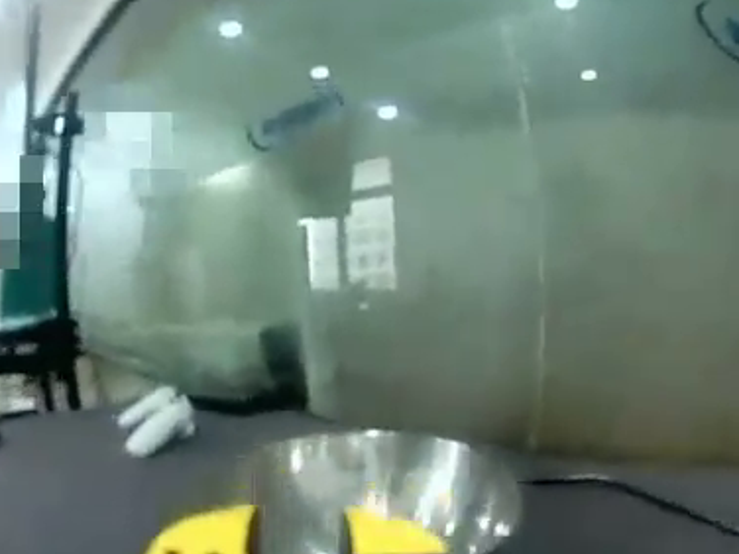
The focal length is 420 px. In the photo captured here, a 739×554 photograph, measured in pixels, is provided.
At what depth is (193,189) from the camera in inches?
35.82

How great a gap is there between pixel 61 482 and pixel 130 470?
9.2 cm

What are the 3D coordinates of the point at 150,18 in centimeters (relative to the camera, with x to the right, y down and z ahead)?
(-71.6, -95.7, 111.0)

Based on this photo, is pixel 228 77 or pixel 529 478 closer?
pixel 529 478

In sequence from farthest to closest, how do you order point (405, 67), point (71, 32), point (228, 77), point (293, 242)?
point (71, 32)
point (228, 77)
point (293, 242)
point (405, 67)

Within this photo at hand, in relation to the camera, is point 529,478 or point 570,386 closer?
point 529,478

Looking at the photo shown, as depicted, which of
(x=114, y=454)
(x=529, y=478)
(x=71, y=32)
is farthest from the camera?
(x=71, y=32)

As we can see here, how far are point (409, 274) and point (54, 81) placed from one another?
7.960 feet

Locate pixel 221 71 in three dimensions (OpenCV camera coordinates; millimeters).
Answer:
(-323, -493, 840)

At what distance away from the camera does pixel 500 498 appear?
8.98 inches

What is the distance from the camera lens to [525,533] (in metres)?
0.30

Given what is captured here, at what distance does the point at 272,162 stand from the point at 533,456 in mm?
661

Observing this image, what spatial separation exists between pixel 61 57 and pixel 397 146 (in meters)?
2.22

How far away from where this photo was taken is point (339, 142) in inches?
26.04

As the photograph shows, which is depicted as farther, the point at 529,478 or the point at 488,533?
the point at 529,478

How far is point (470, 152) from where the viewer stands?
53.9 cm

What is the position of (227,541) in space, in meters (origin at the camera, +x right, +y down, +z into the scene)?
(-0.031, 0.060, 0.076)

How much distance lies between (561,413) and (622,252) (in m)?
0.21

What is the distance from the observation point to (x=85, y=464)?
396 millimetres

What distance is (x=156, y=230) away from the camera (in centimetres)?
103.8

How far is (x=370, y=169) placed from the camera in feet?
2.07

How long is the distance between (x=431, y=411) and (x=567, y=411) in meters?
0.21

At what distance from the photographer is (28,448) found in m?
0.41
